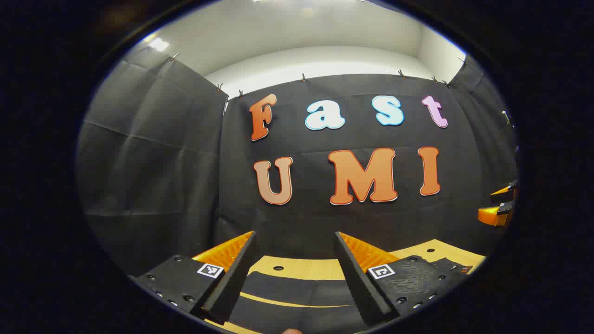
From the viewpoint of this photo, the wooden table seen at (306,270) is six hundred ten millimetres away.
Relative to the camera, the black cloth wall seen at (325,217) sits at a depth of seven hundred eighty-two millimetres.
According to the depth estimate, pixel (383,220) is six hundred seventy-five millimetres from the camera.
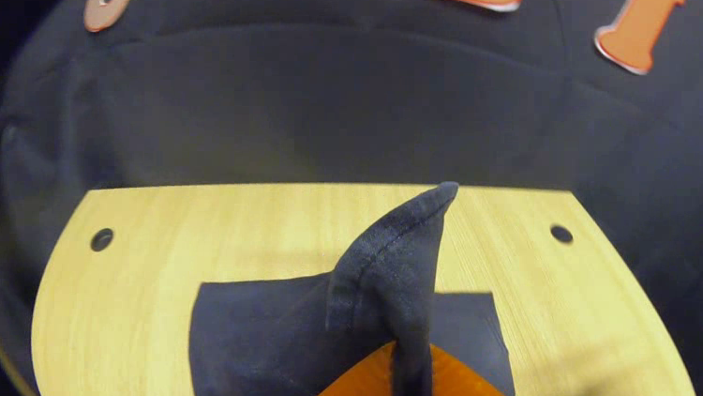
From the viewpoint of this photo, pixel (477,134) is four hundred eighty-five millimetres away.
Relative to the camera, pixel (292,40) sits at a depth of three hundred ninety-one millimetres.
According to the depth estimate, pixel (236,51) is three hundred ninety-eight millimetres from the camera.
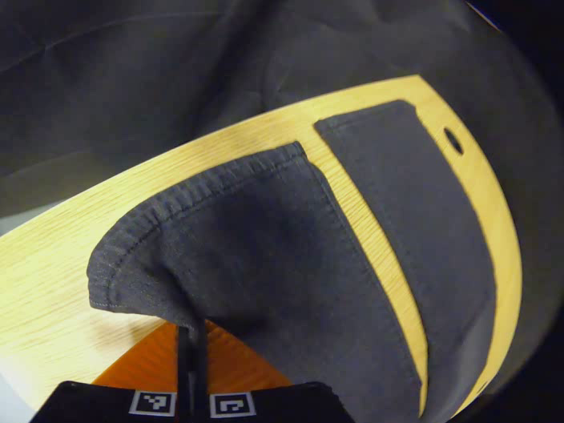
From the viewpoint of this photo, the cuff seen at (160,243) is one hundred thirty-five millimetres away.
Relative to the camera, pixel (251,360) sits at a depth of ninety-one millimetres.
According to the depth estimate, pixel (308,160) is one hundred ninety-four millimetres from the camera.
